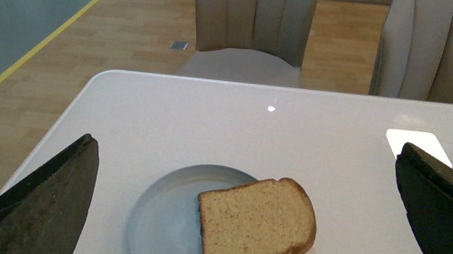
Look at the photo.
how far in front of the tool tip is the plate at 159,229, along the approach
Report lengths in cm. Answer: Approximately 23.0 centimeters.
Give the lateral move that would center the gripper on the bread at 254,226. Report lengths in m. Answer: About 0.043 meters to the right.
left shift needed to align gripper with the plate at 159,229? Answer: yep
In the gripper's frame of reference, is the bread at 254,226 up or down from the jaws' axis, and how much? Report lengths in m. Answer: You'd move 0.315 meters down.
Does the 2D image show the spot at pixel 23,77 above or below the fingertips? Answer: The spot at pixel 23,77 appears above the fingertips in the 2D image.
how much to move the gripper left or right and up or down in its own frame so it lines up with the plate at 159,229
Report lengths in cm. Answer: It's 7.7 centimeters to the left and 34.2 centimeters down.
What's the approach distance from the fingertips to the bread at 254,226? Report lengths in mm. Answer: Close to 215 millimeters.
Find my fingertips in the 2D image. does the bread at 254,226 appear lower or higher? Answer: The bread at 254,226 is lower in the 2D image.
